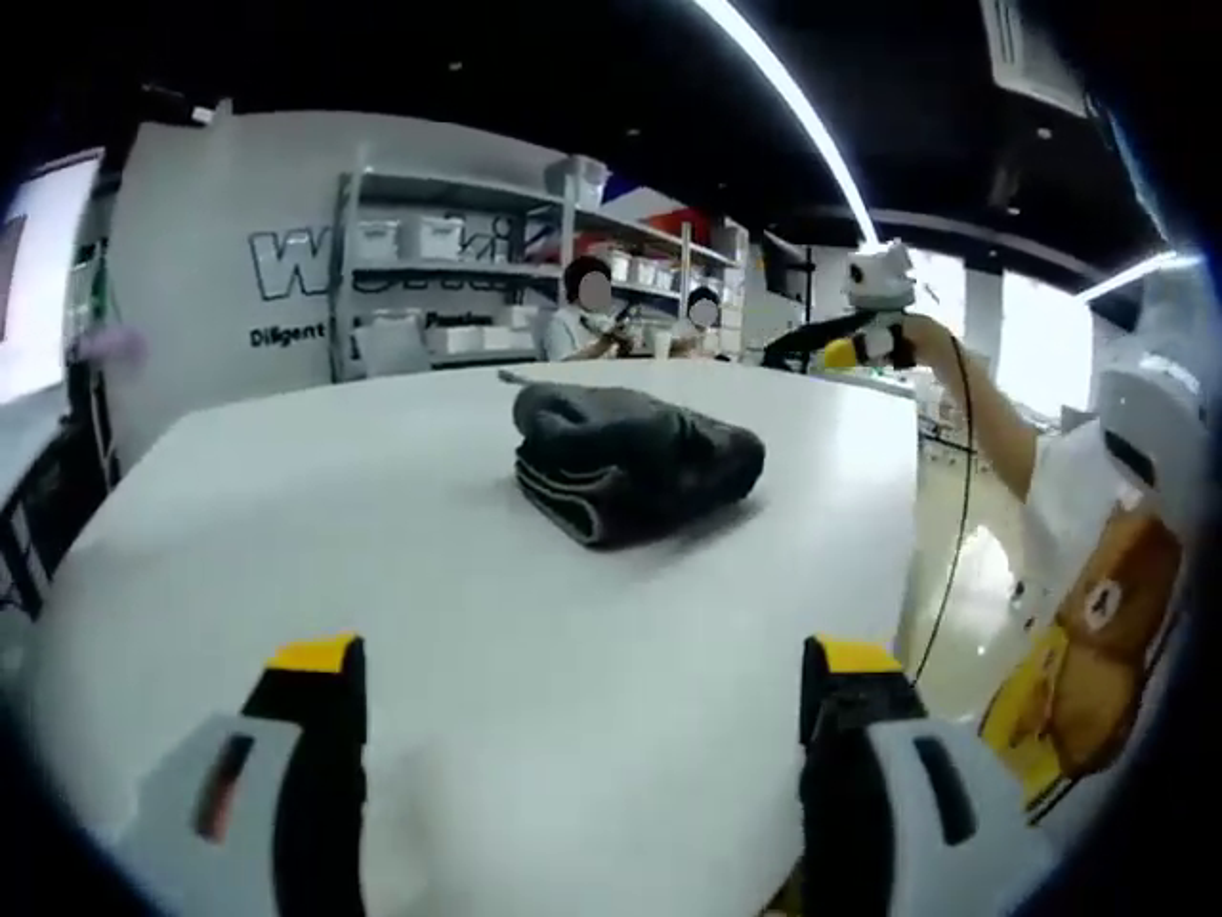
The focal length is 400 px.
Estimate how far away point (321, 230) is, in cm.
177.0
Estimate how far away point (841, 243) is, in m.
4.77
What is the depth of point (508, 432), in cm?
52.2
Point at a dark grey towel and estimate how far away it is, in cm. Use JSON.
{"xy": [621, 467], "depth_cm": 27.0}
